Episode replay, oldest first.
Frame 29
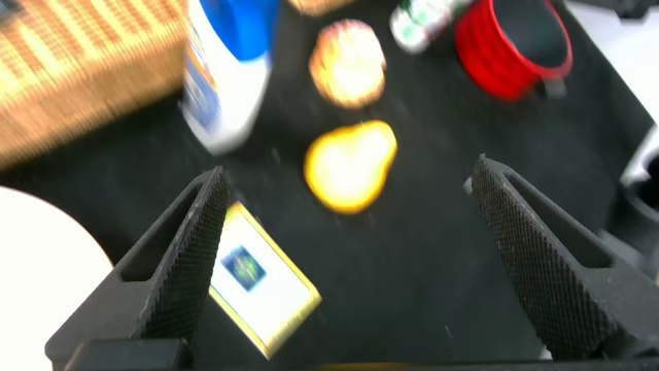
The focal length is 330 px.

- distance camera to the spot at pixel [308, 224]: 30.2 centimetres.
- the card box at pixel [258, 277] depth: 25.7 centimetres.
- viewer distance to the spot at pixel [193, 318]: 9.0 centimetres.
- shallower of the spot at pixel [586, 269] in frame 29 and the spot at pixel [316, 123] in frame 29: The spot at pixel [586, 269] in frame 29.
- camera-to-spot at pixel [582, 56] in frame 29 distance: 59.1 centimetres.
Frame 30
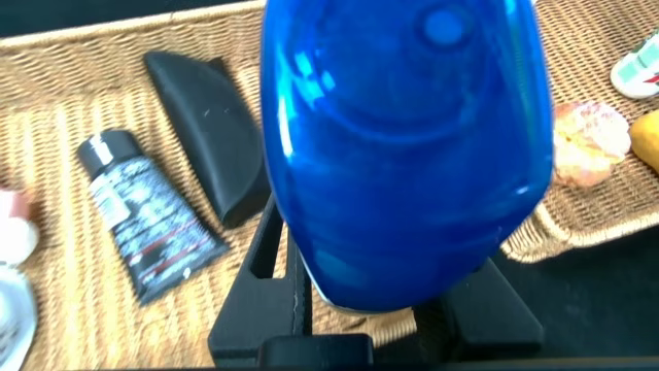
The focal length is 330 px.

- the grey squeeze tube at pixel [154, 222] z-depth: 25.5 centimetres.
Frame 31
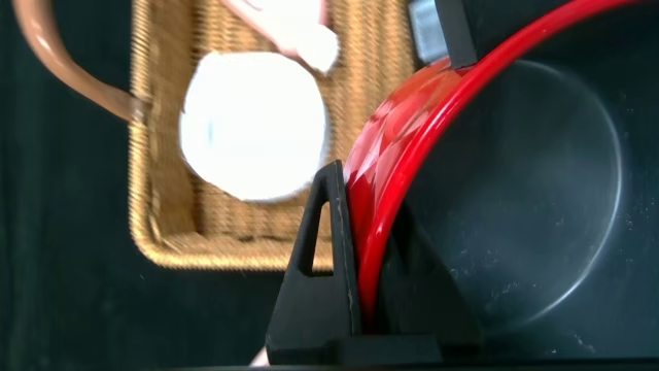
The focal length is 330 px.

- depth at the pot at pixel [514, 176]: 14.2 centimetres.
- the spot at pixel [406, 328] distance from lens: 6.5 centimetres.
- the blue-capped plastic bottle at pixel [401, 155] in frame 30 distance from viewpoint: 5.1 centimetres.
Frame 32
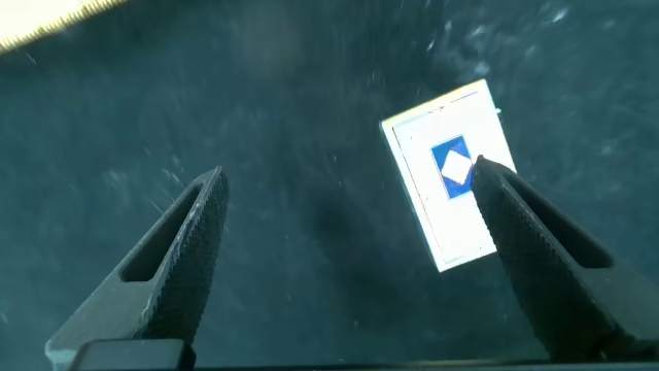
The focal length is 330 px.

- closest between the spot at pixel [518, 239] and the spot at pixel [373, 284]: The spot at pixel [518, 239].
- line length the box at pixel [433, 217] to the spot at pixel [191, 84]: 16.7 centimetres.
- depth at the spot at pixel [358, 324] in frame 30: 26.0 centimetres.
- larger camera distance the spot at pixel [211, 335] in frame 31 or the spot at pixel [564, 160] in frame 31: The spot at pixel [211, 335] in frame 31.
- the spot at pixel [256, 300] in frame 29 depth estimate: 25.1 centimetres.
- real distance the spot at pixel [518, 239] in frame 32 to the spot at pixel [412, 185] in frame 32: 9.9 centimetres.
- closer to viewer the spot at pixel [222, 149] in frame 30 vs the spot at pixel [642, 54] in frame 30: The spot at pixel [222, 149] in frame 30.
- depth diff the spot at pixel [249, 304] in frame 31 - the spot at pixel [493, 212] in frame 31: 11.7 centimetres.
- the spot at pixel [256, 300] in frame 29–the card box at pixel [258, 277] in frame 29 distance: 1.7 centimetres.
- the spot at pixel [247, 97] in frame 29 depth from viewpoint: 21.1 centimetres.
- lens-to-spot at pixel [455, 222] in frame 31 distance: 14.2 centimetres.
